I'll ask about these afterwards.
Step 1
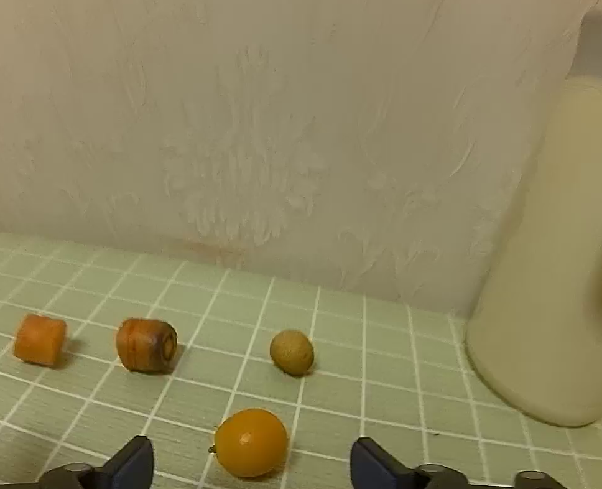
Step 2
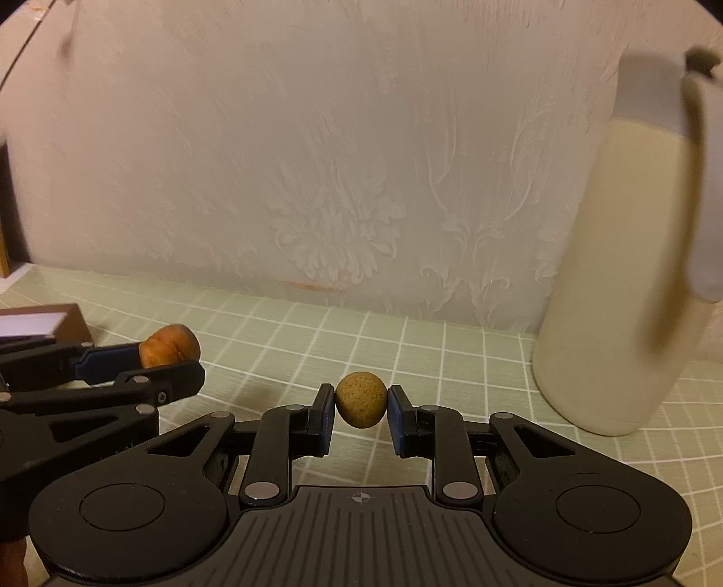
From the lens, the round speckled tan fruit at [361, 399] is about 134 millimeters away.
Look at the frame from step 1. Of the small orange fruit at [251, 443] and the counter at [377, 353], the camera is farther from the counter.
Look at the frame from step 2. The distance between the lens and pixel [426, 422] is 99 millimeters.
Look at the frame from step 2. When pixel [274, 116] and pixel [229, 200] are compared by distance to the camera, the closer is pixel [274, 116].
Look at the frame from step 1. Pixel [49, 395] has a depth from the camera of 224 millimeters.
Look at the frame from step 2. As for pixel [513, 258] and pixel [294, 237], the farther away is pixel [294, 237].
